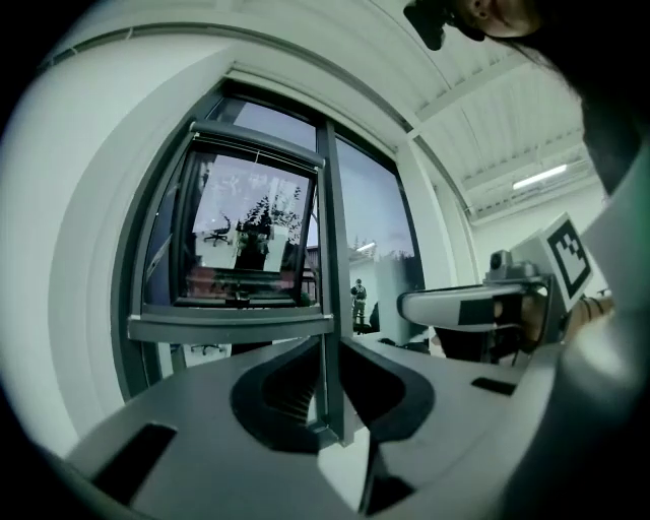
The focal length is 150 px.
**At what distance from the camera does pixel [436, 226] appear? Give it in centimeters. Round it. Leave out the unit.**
102

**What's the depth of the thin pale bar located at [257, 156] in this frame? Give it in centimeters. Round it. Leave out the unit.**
61

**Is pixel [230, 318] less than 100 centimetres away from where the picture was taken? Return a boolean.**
true

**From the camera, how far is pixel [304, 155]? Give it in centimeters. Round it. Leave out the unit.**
71

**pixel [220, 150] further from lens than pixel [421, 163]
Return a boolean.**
false

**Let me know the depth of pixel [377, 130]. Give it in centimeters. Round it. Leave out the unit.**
115

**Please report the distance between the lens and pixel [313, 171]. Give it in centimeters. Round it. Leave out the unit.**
76

